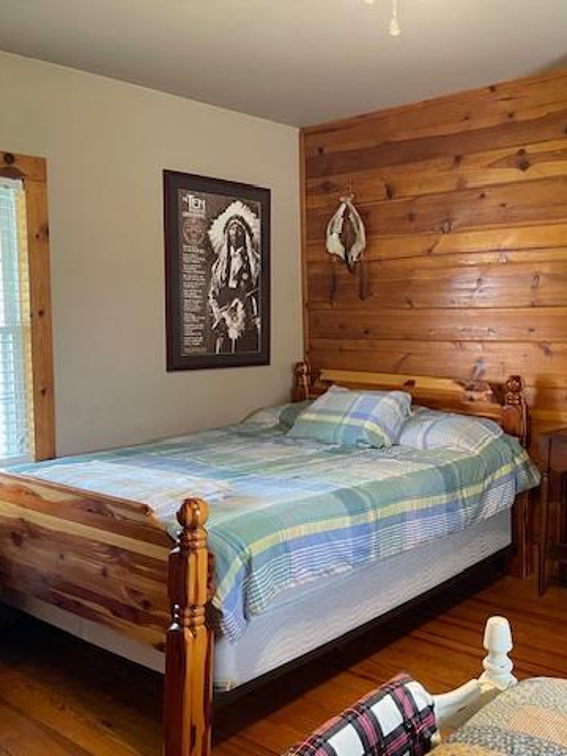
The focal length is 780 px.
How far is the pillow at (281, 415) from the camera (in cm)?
438.3
